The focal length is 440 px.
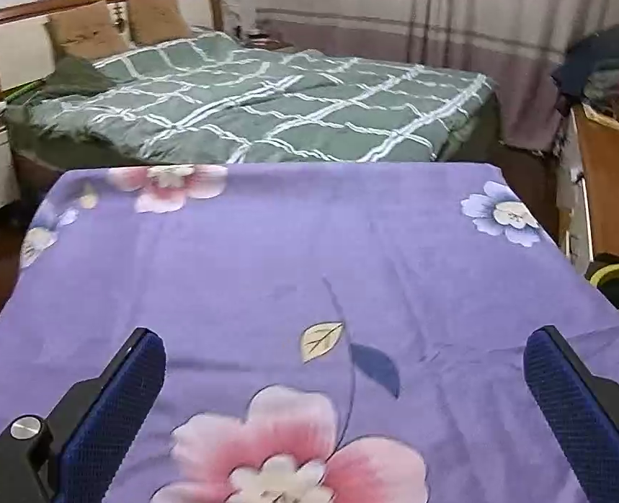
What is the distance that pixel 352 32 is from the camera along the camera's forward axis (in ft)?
10.32

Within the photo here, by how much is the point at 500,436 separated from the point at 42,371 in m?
0.36

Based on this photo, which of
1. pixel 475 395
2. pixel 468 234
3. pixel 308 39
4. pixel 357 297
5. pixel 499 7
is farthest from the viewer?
pixel 308 39

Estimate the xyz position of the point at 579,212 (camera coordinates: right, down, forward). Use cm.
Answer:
(76.8, -9.7, 109.6)

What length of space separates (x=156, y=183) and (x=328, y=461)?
1.421 feet

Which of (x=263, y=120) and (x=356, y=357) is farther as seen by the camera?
(x=263, y=120)

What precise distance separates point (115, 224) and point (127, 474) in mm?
331

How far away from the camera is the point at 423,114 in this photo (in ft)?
4.83

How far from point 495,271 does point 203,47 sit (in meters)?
2.50

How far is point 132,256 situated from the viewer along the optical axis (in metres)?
0.45

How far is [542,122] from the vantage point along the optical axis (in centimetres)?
271.7

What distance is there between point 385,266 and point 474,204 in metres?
0.19

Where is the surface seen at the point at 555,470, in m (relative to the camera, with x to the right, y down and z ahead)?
(0.165, 0.156, 0.246)

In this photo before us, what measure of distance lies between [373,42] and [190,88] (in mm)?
1932

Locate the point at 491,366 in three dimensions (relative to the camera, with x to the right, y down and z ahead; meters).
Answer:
(0.147, 0.096, 0.334)

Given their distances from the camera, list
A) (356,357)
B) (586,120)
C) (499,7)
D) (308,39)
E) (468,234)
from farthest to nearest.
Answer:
(308,39) → (499,7) → (586,120) → (468,234) → (356,357)

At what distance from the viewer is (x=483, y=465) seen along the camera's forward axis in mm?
258

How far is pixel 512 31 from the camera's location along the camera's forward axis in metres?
2.58

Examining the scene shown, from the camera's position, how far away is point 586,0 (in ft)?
7.38

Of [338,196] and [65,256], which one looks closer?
[65,256]

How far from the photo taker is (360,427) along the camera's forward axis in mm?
291

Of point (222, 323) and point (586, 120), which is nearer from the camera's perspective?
point (222, 323)

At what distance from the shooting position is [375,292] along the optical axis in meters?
0.42
